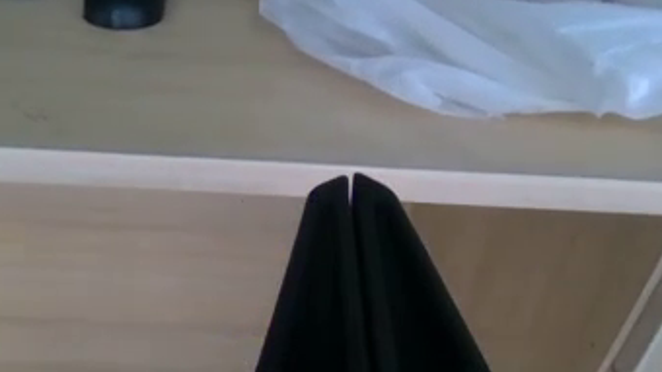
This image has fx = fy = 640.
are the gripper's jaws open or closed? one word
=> closed
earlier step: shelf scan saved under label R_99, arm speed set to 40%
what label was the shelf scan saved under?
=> the shelf scan was saved under R_99.
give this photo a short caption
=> gripper facing a wooden shelf
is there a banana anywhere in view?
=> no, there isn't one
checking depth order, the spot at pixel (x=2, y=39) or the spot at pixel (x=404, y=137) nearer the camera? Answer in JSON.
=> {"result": "spot at pixel (x=404, y=137)"}
